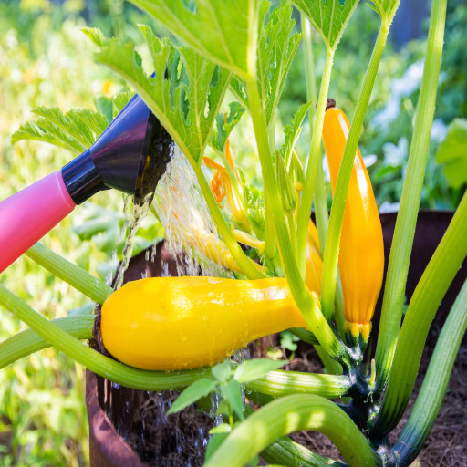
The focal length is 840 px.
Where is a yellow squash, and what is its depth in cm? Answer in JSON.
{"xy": [356, 231], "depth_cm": 70.3}
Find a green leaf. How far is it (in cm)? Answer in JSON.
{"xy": [172, 88], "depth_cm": 62.0}
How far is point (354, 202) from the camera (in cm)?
70.7
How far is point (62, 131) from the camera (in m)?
0.711
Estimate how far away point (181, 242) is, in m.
0.731
